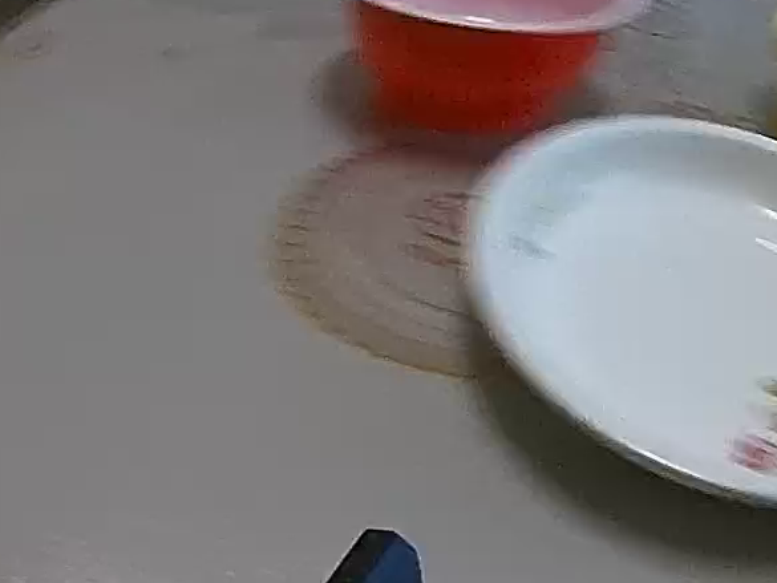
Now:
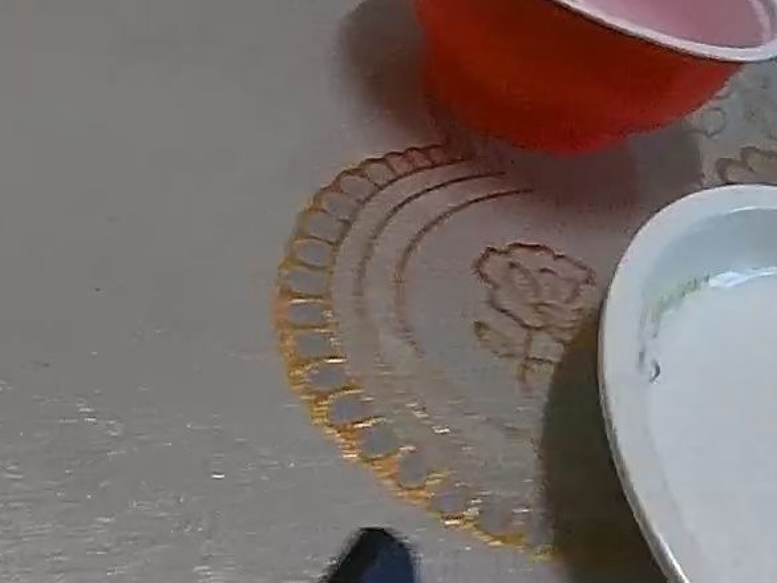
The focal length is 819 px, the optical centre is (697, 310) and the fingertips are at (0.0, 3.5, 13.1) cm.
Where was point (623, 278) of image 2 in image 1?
[492, 184]
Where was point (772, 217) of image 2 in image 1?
[634, 136]
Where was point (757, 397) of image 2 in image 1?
[630, 264]
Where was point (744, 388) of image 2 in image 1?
[618, 258]
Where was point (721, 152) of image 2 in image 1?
[628, 107]
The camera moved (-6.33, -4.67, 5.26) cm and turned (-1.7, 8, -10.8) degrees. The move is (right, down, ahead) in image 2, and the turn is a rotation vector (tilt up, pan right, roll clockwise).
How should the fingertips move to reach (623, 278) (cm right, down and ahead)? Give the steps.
Match in image 1: (492, 184)
Lens distortion: small
Without the rotation = (492, 184) rotated by (1.7, -8, 10.8) degrees = (396, 104)
Shift in x = 396 - 623 = -227 px
Pixels from centre = 396 - 697 = -301 px
Depth = (focal length * move right - pixels from centre * move ahead) / shift = (819 * (-6.33) - (-301) * 5.26) / (-227) = (-5184.27 - (-1583.26)) / (-227) = -3601.01 / (-227) = 15.9 cm
Right of the camera = (x - centre x) * depth / focal length = (623 - 697) * 15.9 / 819 = -1.4 cm
Down from the camera = (y - centre y) * depth / focal length = (278 - 310) * 15.9 / 819 = -0.6 cm
From the fingertips = (right, down, depth) - fingertips = (-1.4, -0.6, 15.9) - (0.0, 3.5, 13.1) = (-1.4, -4.1, 2.8) cm
If I closed now, would that point be between the fingertips? no
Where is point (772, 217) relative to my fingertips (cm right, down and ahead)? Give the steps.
Match in image 1: (634, 136)
Lens distortion: small
Without the rotation = (634, 136) rotated by (1.7, -8, 10.8) degrees = (554, 87)
Shift in x = 554 - 772 = -218 px
Pixels from centre = 554 - 697 = -143 px
Depth = (focal length * move right - pixels from centre * move ahead) / shift = (819 * (-6.33) - (-143) * 5.26) / (-218) = (-5184.27 - (-752.18)) / (-218) = -4432.09 / (-218) = 20.3 cm
Right of the camera = (x - centre x) * depth / focal length = (772 - 697) * 20.3 / 819 = 1.9 cm
Down from the camera = (y - centre y) * depth / focal length = (217 - 310) * 20.3 / 819 = -2.3 cm
From the fingertips = (right, down, depth) - fingertips = (1.9, -2.3, 20.3) - (0.0, 3.5, 13.1) = (1.9, -5.8, 7.2) cm
If I closed now, would that point be between the fingertips? no
